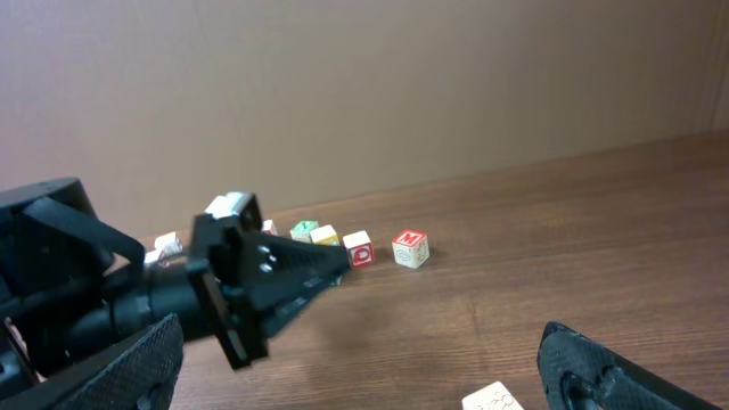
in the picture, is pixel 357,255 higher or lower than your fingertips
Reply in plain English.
Pixel 357,255 is higher in the picture.

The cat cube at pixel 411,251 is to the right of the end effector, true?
yes

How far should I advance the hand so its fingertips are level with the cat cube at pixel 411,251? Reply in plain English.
29 centimetres from the fingertips.

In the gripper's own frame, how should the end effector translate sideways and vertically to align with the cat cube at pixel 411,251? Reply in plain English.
Shift 6 centimetres to the right and 15 centimetres down.

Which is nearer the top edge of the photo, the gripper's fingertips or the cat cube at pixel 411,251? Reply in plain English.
The cat cube at pixel 411,251 is closer to the top edge than the gripper's fingertips.

